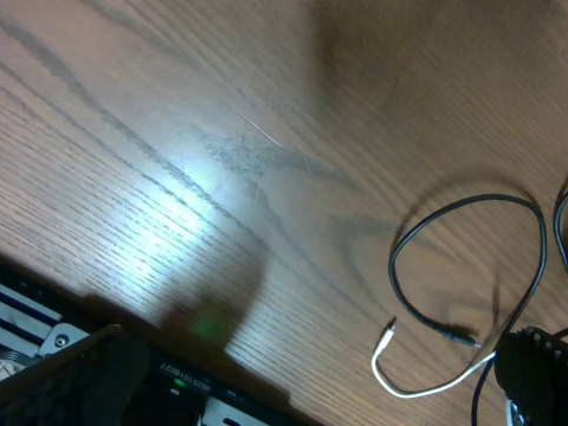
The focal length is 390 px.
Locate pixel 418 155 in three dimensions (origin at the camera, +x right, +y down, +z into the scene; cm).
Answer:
(10.2, -4.3, 28.2)

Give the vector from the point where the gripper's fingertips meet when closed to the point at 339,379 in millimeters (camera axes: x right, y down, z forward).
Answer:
(41, 116, 248)

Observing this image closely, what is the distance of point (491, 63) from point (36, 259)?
368 mm

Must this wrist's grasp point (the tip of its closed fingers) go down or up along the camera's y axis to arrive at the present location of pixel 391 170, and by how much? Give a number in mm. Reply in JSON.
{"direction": "up", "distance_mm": 66}

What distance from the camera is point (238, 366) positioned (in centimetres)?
33.8

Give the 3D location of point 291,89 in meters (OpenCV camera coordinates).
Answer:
(0.006, -0.086, 0.269)

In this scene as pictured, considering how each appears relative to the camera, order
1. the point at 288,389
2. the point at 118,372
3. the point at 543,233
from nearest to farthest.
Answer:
the point at 118,372 < the point at 543,233 < the point at 288,389

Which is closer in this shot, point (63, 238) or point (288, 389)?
point (63, 238)

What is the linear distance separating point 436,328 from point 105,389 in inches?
11.87

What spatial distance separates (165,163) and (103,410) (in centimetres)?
21.9

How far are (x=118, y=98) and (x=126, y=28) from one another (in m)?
0.045

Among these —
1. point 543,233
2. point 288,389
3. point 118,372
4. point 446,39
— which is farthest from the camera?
point 288,389

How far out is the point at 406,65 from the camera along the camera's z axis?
0.263 m

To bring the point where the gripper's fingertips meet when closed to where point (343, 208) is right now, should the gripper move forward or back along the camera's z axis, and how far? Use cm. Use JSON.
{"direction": "forward", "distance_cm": 20.0}

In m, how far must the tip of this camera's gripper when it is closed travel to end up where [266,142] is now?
0.205

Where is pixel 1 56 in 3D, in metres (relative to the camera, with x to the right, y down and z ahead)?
(-0.181, -0.101, 0.267)

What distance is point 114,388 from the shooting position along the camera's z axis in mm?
89

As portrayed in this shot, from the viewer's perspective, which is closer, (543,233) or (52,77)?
(52,77)

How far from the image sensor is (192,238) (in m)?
0.303

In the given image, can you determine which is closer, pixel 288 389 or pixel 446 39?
pixel 446 39

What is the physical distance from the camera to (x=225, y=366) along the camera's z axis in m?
0.338

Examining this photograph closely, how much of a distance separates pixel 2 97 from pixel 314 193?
0.719 feet

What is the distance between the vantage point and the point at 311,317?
0.323 meters

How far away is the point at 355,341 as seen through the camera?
331 mm

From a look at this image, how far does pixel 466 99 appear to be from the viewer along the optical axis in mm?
269

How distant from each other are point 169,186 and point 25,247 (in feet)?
0.394

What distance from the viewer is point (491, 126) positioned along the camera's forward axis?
27.4 centimetres
